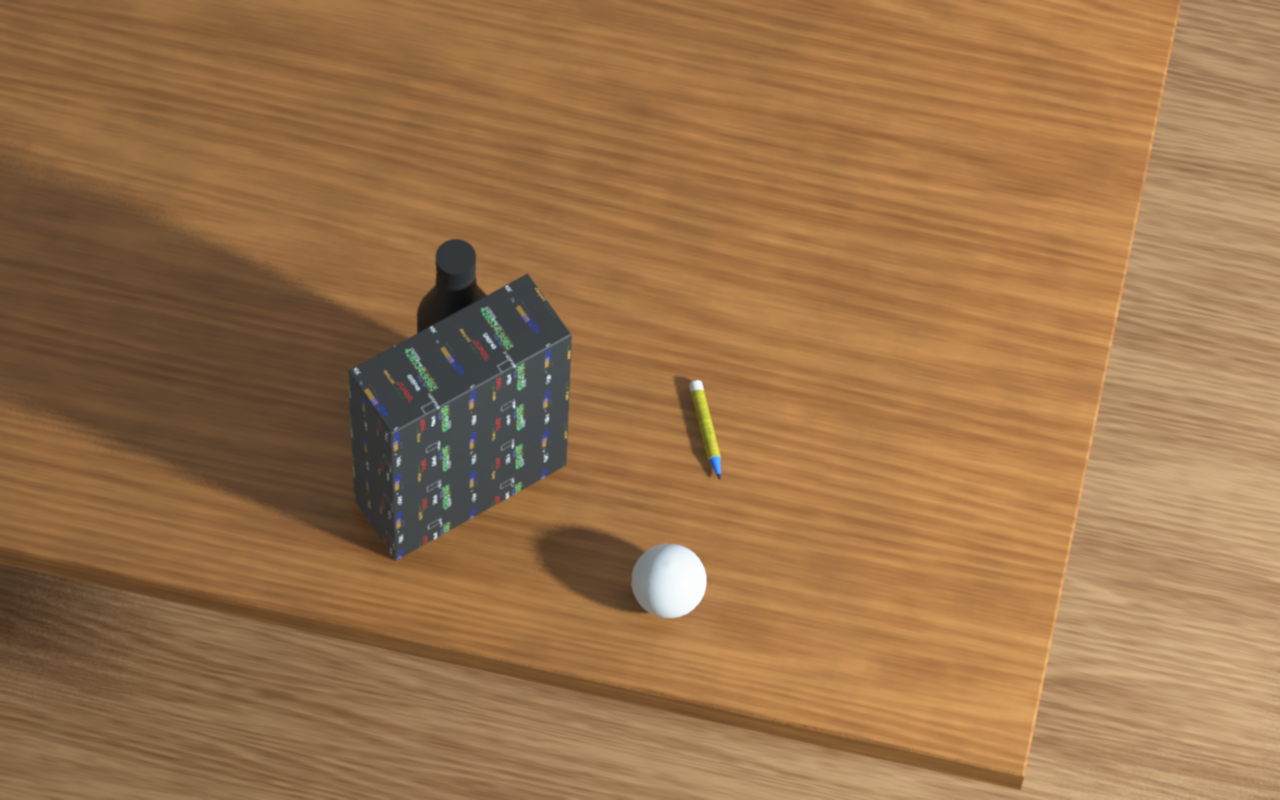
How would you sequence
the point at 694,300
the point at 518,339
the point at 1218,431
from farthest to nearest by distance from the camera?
the point at 1218,431 > the point at 694,300 > the point at 518,339

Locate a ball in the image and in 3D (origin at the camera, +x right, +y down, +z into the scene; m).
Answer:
(668, 580), at (0.022, 0.136, 3.370)

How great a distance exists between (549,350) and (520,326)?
28mm

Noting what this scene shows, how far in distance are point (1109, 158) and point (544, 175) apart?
0.459 m

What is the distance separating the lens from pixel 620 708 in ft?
13.397

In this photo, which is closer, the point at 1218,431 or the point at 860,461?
the point at 860,461

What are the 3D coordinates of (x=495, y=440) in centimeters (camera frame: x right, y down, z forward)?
(-10.9, 3.0, 335.5)

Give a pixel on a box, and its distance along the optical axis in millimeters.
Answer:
(460, 416), 3284 millimeters

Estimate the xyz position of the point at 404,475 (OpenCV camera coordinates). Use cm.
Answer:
(-17.5, 5.6, 331.1)

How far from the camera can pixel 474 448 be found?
3345 millimetres

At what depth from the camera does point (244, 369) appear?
3.502 m

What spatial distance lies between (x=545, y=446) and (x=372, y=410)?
0.208 meters

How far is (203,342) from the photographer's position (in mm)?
3512

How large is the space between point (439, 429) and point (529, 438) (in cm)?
12.6

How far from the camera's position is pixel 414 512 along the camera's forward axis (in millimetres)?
3376

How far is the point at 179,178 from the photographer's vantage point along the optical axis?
11.745 ft

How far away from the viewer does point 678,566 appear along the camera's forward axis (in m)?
3.374

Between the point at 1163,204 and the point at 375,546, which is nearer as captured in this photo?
the point at 375,546

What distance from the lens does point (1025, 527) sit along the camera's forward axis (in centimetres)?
346.1
